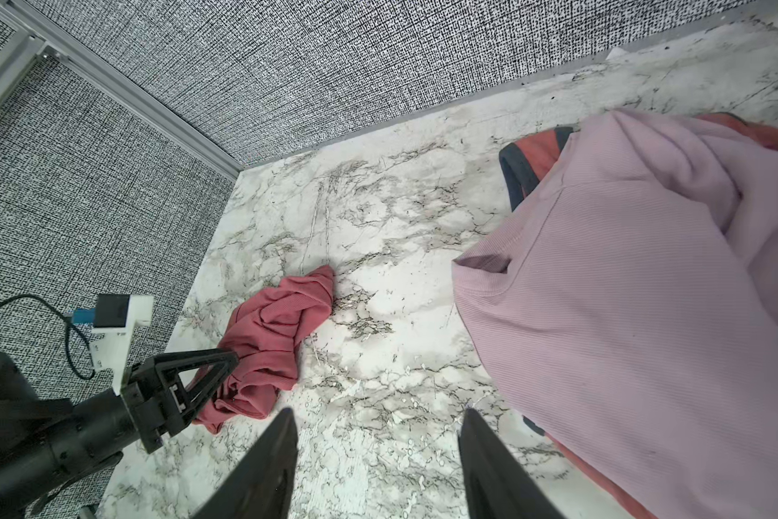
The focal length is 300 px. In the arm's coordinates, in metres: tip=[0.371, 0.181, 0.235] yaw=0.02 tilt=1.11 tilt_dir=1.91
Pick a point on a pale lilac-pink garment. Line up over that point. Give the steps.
Pale lilac-pink garment: pixel (638, 297)
Where the gripper would land: (516, 441)
Offset right in the image ≈ 0.102 m
Offset up in the image ≈ 0.067 m
Image right, in the arm's axes = (cos(yaw), sin(yaw)) = (cos(0.02), sin(0.02)) = (1.000, 0.020)
Image up, in the arm's axes = (-sin(yaw), cos(yaw)) = (-0.020, 1.000)
Move = offset right × image right + offset up × image up = 0.102 × (1.000, 0.020) + 0.067 × (-0.020, 1.000) = (0.101, 0.069) m
Target = tip + move = (0.371, 0.181) + (0.101, 0.069) = (0.472, 0.250) m
Length of the move = √(0.101² + 0.069²) = 0.122 m
Already lined up (within 0.02 m)? 0.122 ≥ 0.02, so no
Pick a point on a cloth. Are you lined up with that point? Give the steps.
Cloth: pixel (283, 312)
Where the gripper would land: (516, 441)
Offset right in the image ≈ -0.262 m
Offset up in the image ≈ 0.149 m
Image right, in the arm's axes = (cos(yaw), sin(yaw)) = (cos(0.02), sin(0.02)) = (1.000, 0.020)
Image up, in the arm's axes = (-sin(yaw), cos(yaw)) = (-0.020, 1.000)
Move = offset right × image right + offset up × image up = -0.262 × (1.000, 0.020) + 0.149 × (-0.020, 1.000) = (-0.265, 0.144) m
Target = tip + move = (0.371, 0.181) + (-0.265, 0.144) = (0.106, 0.325) m
Length of the move = √((-0.265)² + 0.144²) = 0.302 m
Lined up (within 0.02 m)? 0.302 ≥ 0.02, so no
